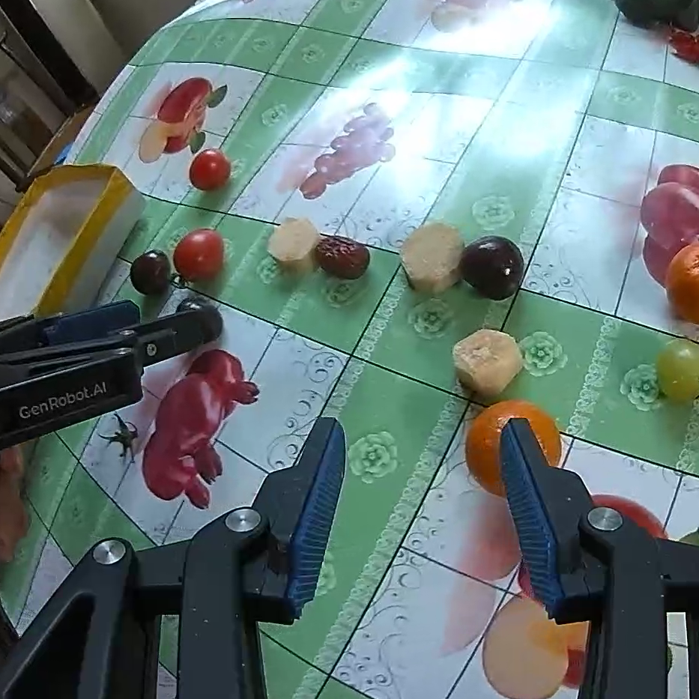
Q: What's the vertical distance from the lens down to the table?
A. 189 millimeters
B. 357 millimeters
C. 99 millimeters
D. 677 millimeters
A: A.
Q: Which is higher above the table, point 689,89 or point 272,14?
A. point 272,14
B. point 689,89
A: A.
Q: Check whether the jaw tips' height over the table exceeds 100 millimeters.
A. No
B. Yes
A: A.
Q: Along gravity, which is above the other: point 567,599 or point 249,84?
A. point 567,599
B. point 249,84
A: A.
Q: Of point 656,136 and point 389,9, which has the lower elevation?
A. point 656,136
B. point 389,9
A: A.
